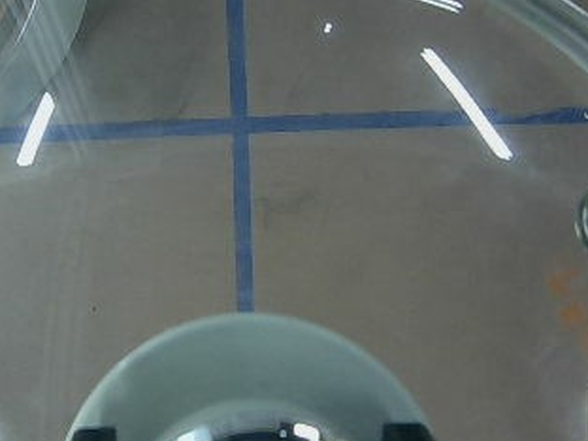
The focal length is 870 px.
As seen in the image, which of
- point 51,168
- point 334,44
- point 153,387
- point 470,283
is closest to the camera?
point 153,387

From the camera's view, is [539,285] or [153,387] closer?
[153,387]

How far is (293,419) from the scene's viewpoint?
14.7cm

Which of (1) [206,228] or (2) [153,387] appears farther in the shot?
(1) [206,228]

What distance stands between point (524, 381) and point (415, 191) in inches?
4.71

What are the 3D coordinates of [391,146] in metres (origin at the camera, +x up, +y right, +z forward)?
(0.043, 0.055, 0.505)

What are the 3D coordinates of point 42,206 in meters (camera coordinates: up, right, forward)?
(0.007, -0.131, 0.446)

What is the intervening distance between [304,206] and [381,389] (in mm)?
354

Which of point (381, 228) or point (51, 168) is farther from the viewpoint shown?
point (381, 228)

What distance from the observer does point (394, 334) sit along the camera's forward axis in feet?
1.722

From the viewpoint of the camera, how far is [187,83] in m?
0.484

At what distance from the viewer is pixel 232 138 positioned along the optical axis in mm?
502

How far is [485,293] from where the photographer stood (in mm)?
511

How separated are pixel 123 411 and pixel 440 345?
38.7 cm

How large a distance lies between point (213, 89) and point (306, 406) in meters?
0.351

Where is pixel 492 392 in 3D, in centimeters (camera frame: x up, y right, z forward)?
(-9.6, 11.1, 51.9)

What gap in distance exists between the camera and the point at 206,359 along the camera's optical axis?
0.529 feet

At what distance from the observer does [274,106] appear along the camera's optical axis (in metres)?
0.498

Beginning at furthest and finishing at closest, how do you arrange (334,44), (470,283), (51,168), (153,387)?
1. (470,283)
2. (334,44)
3. (51,168)
4. (153,387)

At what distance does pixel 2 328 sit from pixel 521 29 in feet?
1.195

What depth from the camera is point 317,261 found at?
1.712ft

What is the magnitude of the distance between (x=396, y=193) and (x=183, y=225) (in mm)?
125

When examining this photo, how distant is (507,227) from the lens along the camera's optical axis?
1.632 feet
